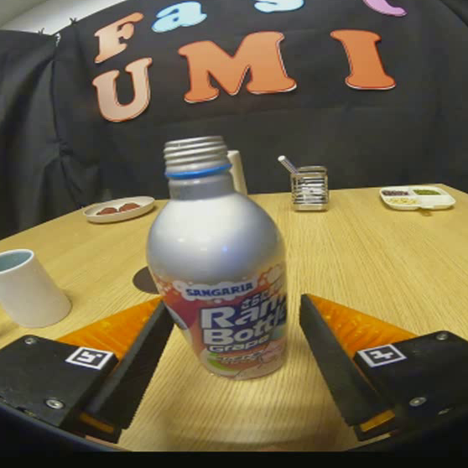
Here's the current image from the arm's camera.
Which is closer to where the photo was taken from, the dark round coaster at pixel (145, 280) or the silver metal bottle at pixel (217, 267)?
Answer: silver metal bottle
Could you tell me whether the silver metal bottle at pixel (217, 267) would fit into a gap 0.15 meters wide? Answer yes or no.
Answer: Yes
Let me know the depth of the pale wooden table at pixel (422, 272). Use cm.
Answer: 24.8
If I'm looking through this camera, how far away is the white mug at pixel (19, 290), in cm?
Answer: 20.7
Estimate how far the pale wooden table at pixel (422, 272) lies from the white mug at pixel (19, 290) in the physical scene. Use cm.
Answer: 43.5
